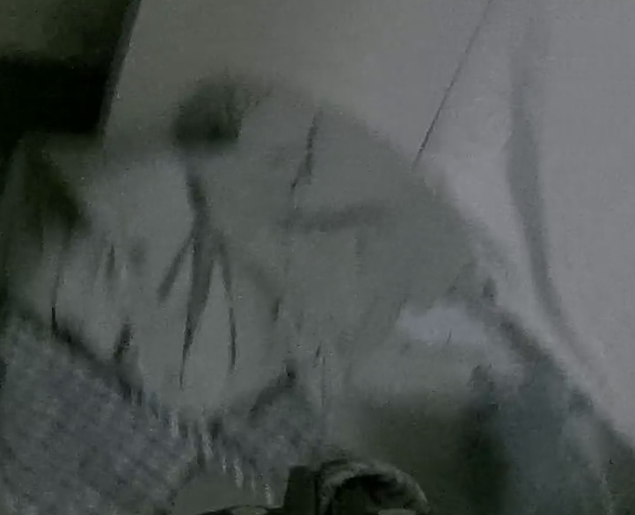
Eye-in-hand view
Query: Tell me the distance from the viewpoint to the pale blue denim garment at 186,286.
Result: Its depth is about 38.4 centimetres.
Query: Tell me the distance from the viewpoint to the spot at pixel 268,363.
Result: Its depth is about 42.0 centimetres.
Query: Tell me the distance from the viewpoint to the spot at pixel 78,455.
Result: Its depth is about 33.9 centimetres.
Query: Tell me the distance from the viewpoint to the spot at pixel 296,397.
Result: Its depth is about 44.4 centimetres.
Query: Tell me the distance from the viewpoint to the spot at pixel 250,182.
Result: Its depth is about 46.3 centimetres.
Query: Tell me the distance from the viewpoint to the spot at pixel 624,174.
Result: Its depth is about 55.8 centimetres.
